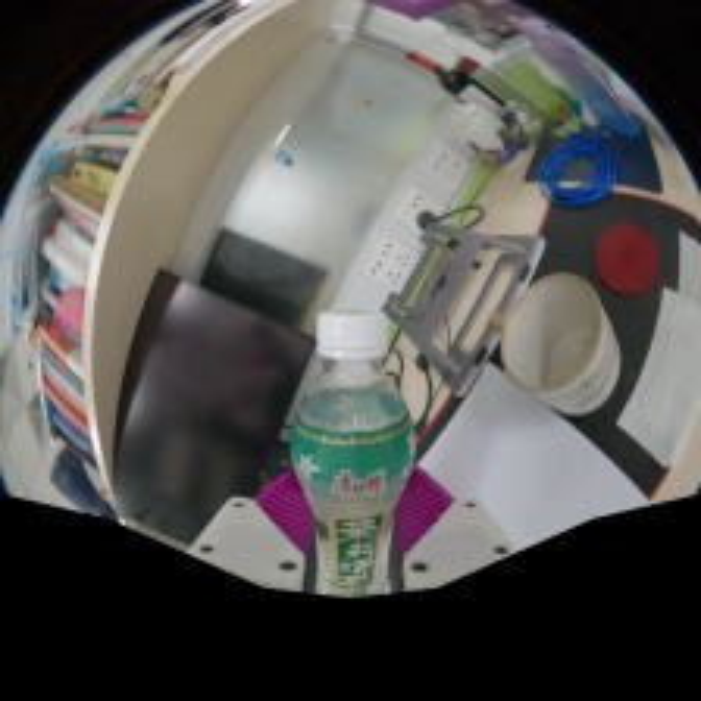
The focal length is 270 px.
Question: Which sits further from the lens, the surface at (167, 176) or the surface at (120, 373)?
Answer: Between the surface at (120, 373) and the surface at (167, 176), the object deeper in the scene is the surface at (120, 373).

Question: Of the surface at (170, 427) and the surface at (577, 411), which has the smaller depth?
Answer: Between the surface at (170, 427) and the surface at (577, 411), the one that comes first in depth is the surface at (577, 411).

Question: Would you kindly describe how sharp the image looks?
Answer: The image looks rather soft and low in resolution, with fine details blurred.

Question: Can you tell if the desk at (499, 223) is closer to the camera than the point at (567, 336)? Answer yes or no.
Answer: no

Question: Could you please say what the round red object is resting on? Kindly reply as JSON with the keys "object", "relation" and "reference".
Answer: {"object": "round red object", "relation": "on", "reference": "dark mat"}

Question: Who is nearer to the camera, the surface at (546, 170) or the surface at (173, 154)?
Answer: From the camera's viewpoint, the closer of the surface at (546, 170) and the surface at (173, 154) is the surface at (173, 154).

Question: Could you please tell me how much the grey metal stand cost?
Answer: I'm sorry, but the price of the stand can't be told from this photo.

